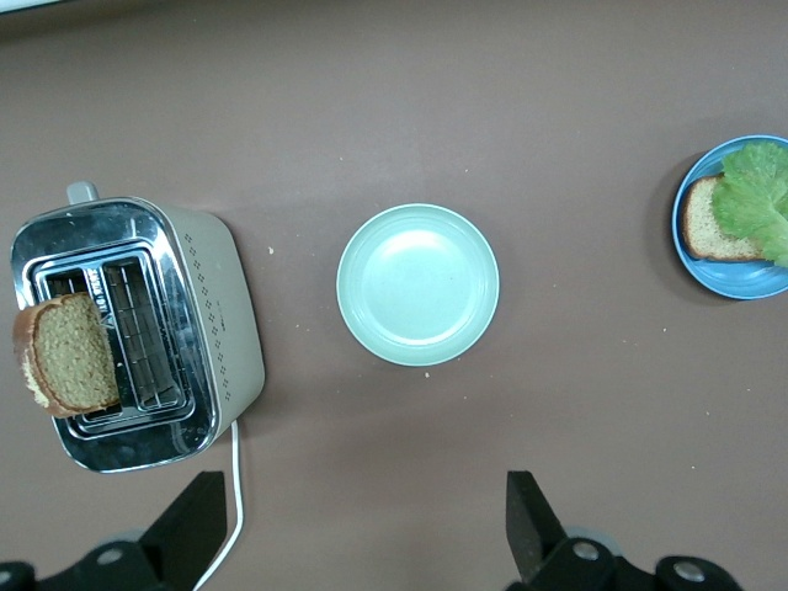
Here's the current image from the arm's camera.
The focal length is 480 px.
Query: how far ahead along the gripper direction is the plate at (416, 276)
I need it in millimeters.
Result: 442
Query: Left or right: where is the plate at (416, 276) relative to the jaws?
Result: right
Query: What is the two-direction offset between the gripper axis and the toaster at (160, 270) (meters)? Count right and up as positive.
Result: (-0.201, 0.066)
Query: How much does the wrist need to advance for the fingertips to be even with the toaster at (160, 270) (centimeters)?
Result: 26.3
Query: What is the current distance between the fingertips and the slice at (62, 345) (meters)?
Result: 0.367
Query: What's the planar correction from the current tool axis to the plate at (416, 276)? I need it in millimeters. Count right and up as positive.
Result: (33, 54)
